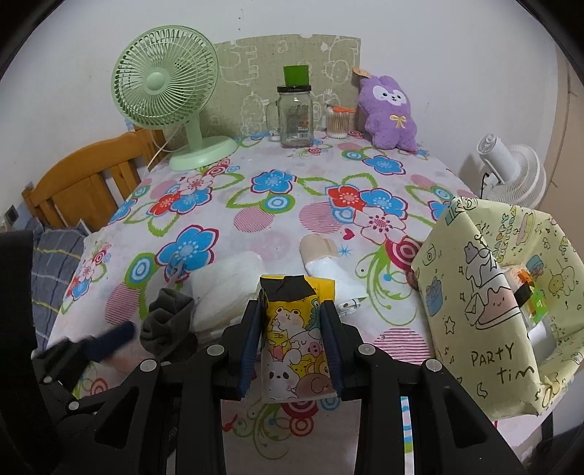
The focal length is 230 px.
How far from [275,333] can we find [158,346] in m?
0.087

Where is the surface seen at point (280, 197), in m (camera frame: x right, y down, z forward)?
(-0.013, -0.077, 0.318)

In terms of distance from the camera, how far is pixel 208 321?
14.9cm

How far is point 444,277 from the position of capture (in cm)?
14.2

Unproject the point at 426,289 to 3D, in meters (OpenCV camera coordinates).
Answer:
(0.121, 0.035, 0.172)

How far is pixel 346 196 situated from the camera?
31.0 cm

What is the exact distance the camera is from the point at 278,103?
15.69 inches

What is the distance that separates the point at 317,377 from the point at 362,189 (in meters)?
0.291

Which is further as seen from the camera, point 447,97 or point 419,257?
point 447,97

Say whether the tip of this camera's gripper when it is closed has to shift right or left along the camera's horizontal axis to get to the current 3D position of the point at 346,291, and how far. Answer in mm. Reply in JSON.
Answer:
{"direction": "right", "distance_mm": 45}

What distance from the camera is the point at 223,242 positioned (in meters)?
0.259

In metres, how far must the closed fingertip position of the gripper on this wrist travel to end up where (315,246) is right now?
0.104

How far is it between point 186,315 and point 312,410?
0.381 feet

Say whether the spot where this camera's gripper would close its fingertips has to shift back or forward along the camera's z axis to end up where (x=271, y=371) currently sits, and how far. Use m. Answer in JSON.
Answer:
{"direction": "back", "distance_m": 0.028}

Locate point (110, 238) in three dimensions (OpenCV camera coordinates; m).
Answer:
(-0.305, -0.021, 0.290)

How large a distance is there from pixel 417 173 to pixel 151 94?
514mm

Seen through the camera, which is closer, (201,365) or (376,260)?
(201,365)

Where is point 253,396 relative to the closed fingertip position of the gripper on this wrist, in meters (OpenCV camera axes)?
(-0.029, 0.073, 0.013)

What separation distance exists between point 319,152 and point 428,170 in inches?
9.17

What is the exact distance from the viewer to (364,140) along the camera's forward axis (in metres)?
0.491

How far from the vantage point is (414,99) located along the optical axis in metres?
0.471

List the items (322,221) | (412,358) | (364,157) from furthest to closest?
1. (364,157)
2. (322,221)
3. (412,358)

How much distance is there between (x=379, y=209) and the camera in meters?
0.286

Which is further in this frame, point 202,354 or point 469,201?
point 469,201

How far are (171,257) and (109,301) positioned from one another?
0.103 m

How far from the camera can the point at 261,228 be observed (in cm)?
27.1

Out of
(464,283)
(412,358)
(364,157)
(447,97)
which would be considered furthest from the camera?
(447,97)
